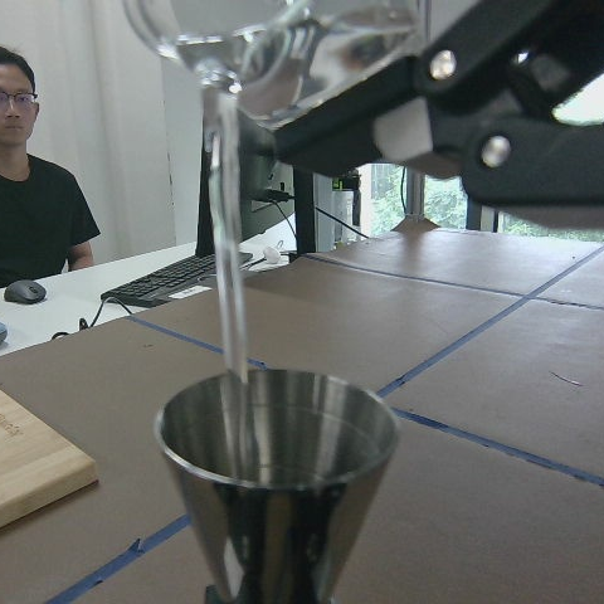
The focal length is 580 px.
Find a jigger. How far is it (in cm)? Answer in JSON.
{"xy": [278, 515], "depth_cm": 12.4}
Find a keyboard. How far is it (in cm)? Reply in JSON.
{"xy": [149, 290], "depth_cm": 124.9}
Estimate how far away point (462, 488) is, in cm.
41.7
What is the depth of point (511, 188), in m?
0.10
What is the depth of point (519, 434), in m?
0.48
